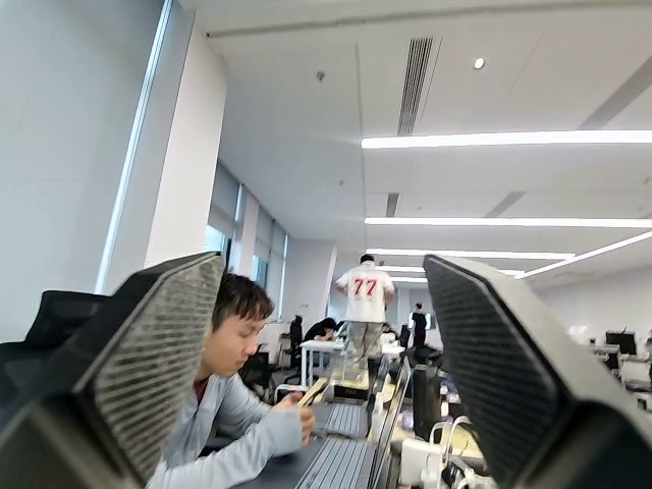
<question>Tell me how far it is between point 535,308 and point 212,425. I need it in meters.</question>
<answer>0.96 metres</answer>
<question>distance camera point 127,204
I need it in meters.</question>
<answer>1.47 metres</answer>
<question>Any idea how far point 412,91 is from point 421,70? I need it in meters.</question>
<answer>0.17 metres</answer>
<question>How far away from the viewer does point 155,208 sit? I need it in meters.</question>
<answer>1.45 metres</answer>
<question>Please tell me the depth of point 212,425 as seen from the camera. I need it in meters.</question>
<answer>0.84 metres</answer>
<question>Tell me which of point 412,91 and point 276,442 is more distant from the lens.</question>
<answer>point 412,91</answer>
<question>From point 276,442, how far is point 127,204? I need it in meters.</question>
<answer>1.33 metres</answer>
